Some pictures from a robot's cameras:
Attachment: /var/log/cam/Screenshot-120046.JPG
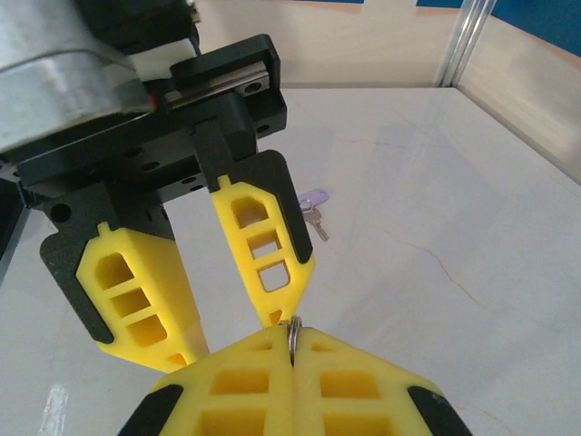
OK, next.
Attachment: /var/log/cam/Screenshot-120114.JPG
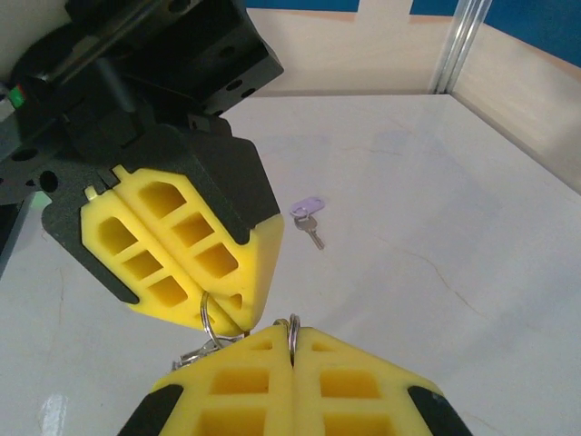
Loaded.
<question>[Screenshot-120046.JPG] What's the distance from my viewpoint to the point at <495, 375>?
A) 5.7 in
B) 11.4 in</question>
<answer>B</answer>
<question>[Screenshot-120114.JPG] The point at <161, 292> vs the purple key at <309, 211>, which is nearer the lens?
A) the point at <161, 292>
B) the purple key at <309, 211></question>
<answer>A</answer>
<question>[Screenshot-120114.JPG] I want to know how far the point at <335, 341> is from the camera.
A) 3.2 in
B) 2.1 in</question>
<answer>A</answer>
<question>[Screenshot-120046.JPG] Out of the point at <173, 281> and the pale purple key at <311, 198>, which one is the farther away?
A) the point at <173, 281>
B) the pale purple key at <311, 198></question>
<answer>B</answer>
